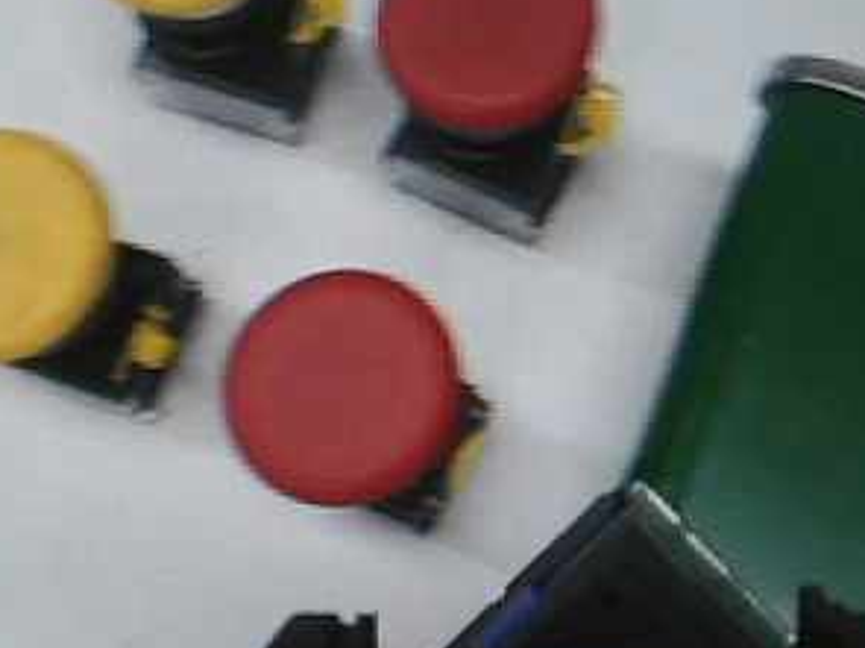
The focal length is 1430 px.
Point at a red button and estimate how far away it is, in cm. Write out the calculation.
Position in the image: (491, 4)
Endpoints: (379, 24), (596, 24)
Span in the image = 596 - 379 = 217 px
Physical span ≈ 3.6 cm
Distance from the camera = focal length × physical span / span in the image = 1430 × 3.6 / 217 = 23.7 cm
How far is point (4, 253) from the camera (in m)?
0.230
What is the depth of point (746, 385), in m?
0.236
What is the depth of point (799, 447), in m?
0.234
